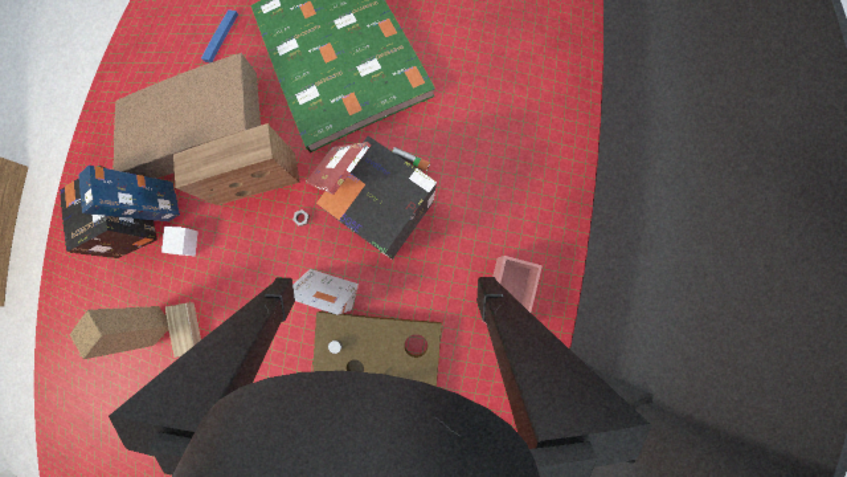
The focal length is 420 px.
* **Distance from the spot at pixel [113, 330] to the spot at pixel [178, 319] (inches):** 4
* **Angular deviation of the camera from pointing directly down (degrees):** 6
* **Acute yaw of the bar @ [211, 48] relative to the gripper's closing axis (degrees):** 71
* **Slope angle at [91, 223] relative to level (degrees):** 0
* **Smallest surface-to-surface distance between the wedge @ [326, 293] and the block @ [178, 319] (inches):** 6
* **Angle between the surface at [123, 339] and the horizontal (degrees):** 90
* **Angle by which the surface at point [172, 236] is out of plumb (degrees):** 90
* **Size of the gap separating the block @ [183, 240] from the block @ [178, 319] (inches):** 2
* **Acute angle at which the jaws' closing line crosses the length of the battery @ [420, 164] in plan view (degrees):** 26
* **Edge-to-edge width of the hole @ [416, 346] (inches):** 1
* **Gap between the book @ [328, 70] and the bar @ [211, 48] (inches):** 1
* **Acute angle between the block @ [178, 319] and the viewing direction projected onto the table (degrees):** 16
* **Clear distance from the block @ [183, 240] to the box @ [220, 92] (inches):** 3
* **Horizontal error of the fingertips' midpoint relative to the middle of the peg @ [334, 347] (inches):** 4
